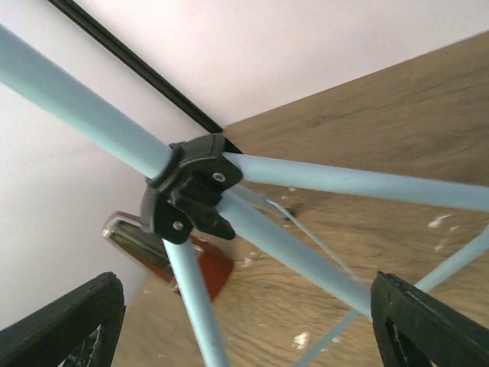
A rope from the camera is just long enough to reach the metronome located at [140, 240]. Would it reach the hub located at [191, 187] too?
yes

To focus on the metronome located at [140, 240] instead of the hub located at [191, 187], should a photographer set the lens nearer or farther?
farther

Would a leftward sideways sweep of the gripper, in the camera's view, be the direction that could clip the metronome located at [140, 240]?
yes

